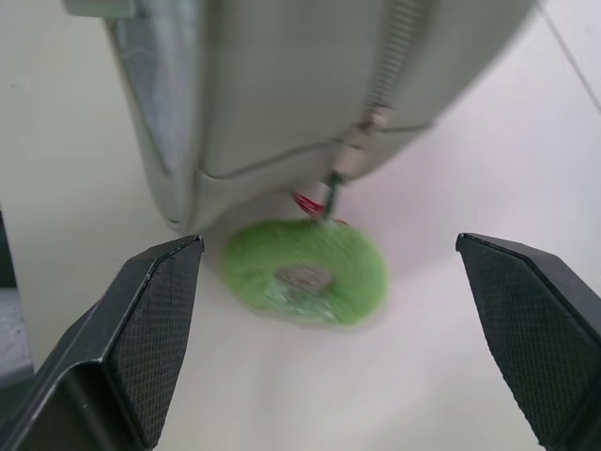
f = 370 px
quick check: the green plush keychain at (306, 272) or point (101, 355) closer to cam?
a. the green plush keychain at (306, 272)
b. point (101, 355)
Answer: b. point (101, 355)
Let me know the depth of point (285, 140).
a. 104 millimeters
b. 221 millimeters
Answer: a. 104 millimeters
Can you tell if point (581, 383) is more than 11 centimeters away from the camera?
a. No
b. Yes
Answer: a. No
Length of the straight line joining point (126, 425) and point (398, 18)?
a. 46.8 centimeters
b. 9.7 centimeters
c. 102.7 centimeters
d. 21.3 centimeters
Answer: b. 9.7 centimeters
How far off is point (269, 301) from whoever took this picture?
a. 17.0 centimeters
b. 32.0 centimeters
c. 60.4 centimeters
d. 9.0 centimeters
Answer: a. 17.0 centimeters
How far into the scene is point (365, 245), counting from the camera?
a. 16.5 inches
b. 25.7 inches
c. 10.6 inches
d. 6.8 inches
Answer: d. 6.8 inches
